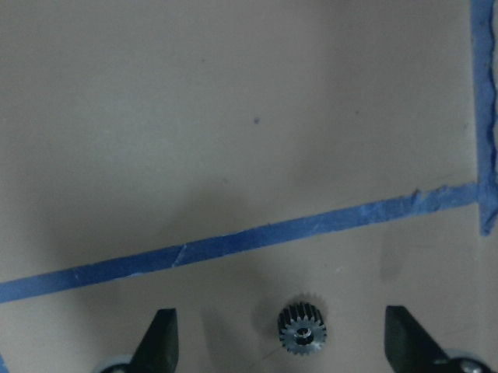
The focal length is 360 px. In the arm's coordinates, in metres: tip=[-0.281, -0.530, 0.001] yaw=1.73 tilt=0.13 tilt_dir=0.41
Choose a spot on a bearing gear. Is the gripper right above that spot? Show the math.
Bearing gear: at (301, 336)
Spot straight below the gripper: (276, 303)
Offset right in the image ≈ 0.011 m
Offset up in the image ≈ -0.014 m
Image right, in the arm's axes = (cos(yaw), sin(yaw)) = (cos(1.73), sin(1.73)) = (-0.159, 0.987)
Image up, in the arm's axes = (-sin(yaw), cos(yaw)) = (-0.987, -0.159)
Move = offset right * image right + offset up * image up = 0.011 * (-0.159, 0.987) + (-0.014) * (-0.987, -0.159) = (0.012, 0.013) m
New position = tip + move = (-0.281, -0.530) + (0.012, 0.013) = (-0.269, -0.517) m
Distance to move = sqrt(0.012^2 + 0.013^2) = 0.018 m
Lined up (within 0.02 m)? 0.018 < 0.02, so yes
